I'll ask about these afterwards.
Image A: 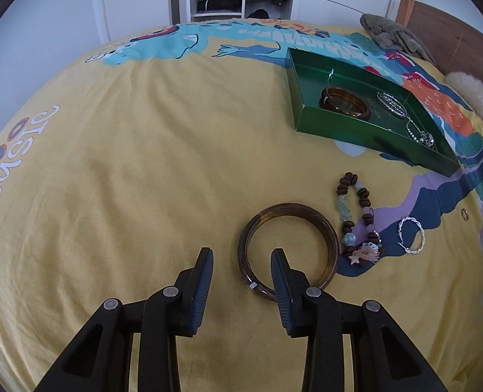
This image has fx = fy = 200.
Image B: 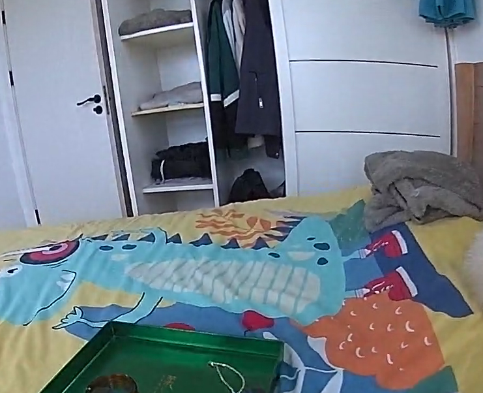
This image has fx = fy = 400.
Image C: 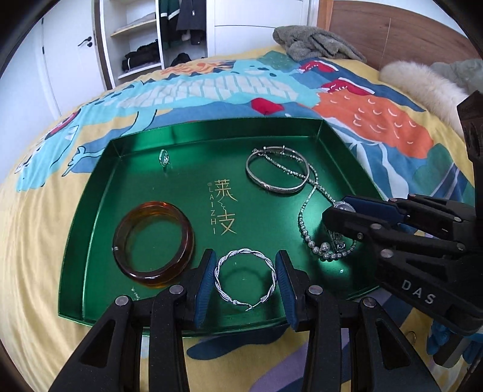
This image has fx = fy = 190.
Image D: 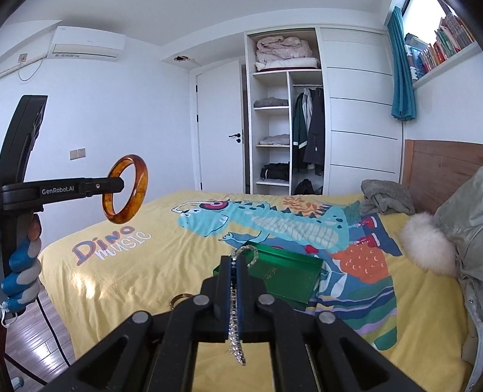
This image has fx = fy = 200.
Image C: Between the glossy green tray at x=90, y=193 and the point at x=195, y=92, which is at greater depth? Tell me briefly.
The point at x=195, y=92 is deeper.

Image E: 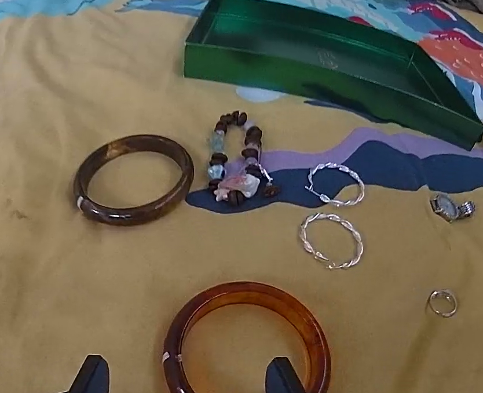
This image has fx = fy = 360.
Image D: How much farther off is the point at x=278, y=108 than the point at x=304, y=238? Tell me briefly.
0.986m farther.

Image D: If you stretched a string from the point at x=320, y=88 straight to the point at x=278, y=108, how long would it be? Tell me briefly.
Around 0.486m, point to point.

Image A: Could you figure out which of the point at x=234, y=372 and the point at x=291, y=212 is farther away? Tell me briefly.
The point at x=291, y=212, I'd say.

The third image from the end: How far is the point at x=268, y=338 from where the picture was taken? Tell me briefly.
I'd estimate 0.107m.

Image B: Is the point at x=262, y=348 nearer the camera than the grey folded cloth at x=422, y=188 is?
Yes.

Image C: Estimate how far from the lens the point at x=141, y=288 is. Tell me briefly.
About 0.123m from the camera.

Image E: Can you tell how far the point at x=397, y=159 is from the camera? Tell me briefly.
Roughly 0.270m from the viewpoint.

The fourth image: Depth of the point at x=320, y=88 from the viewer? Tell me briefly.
That's 1.604m.

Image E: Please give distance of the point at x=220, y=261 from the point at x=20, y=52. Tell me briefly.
Just about 0.354m.

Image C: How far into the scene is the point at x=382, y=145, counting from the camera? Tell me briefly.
Close to 0.218m.

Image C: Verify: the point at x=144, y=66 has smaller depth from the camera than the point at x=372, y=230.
No.

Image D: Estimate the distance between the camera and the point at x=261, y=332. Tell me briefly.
I'd estimate 0.061m.

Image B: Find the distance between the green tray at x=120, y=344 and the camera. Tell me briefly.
Estimated at 0.608m.

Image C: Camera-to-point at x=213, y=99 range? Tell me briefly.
Around 0.304m.

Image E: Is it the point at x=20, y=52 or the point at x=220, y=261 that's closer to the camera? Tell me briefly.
The point at x=220, y=261, it seems.

